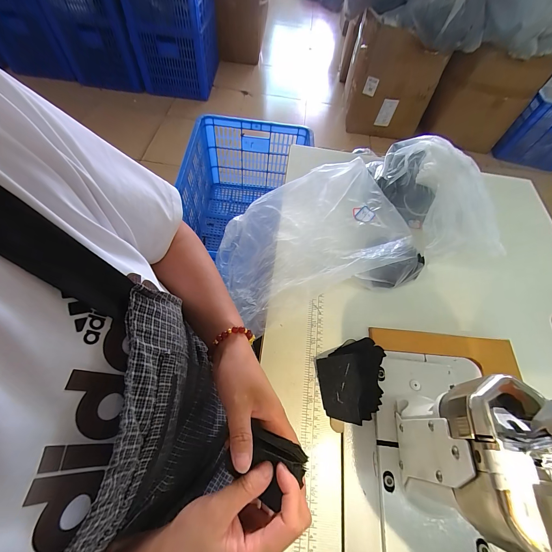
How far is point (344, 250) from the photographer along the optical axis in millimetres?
372

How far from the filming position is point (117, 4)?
1.576m

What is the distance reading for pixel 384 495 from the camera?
28.5 centimetres

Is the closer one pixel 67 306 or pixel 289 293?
pixel 67 306

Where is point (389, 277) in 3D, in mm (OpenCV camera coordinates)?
(160, 2, 373)

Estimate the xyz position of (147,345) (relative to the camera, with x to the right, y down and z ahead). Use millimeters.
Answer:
(-107, 58, 219)

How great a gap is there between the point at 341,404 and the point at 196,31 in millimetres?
2387

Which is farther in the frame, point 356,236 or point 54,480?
point 356,236

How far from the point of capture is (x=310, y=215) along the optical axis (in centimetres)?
44.8

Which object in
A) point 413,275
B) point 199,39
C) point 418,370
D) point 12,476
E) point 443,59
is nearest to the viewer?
point 12,476

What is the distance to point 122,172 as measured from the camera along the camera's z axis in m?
0.269

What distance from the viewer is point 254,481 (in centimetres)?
23.1

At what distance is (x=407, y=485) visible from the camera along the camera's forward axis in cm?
28.0

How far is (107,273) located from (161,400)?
0.114 m

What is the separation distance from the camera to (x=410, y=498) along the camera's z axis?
0.278 m

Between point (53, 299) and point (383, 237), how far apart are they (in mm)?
388

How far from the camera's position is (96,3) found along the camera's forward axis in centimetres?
158.2

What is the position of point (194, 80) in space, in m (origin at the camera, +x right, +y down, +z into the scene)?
(-0.615, -1.473, 1.989)

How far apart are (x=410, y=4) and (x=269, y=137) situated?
127.3cm

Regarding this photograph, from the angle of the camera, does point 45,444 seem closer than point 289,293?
Yes

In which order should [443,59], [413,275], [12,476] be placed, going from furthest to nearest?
[443,59]
[413,275]
[12,476]

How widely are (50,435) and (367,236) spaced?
389 mm

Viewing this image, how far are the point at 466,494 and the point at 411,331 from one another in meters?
0.223
